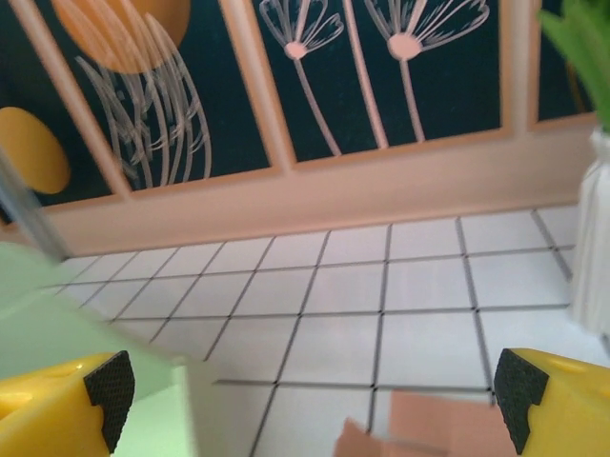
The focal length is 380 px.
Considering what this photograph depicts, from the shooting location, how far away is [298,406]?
354 millimetres

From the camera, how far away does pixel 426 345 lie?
376mm

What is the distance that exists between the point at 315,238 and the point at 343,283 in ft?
0.449

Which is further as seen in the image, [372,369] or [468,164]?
[468,164]

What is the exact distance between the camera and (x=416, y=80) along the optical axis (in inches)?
20.22

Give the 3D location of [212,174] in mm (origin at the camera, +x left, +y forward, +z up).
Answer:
(165, 672, 103)

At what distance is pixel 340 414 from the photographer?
33.5cm

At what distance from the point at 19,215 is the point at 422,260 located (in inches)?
32.54

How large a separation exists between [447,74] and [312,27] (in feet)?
0.636

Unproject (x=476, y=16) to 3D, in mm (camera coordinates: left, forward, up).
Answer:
(-212, 460, 267)

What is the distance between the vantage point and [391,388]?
1.129 ft

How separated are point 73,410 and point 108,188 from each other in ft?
2.532

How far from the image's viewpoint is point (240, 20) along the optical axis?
1.731 ft

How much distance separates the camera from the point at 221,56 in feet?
1.839

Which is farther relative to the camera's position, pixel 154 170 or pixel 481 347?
pixel 154 170

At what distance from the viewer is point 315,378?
14.79 inches

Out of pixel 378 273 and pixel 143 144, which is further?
pixel 143 144
